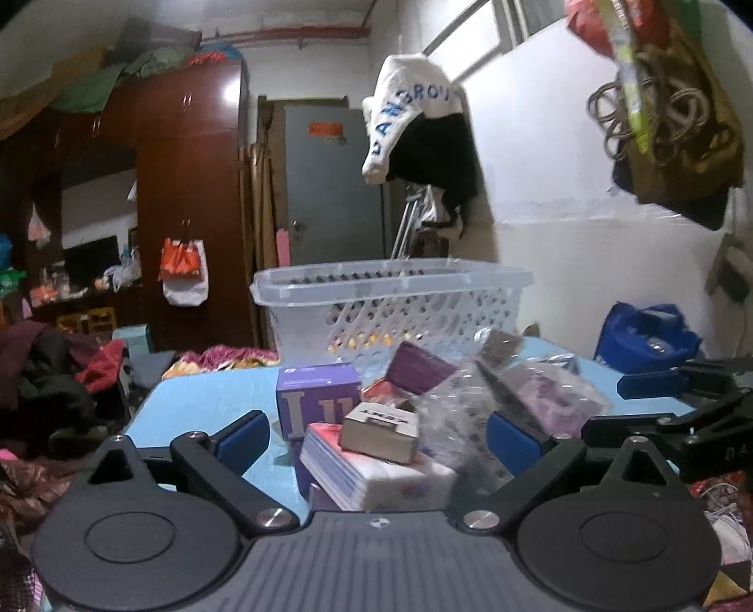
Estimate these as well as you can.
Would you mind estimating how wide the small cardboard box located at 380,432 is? 3.8 centimeters.
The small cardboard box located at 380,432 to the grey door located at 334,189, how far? 274.8 centimeters.
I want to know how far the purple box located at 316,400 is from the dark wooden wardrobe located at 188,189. 243.7 centimeters.
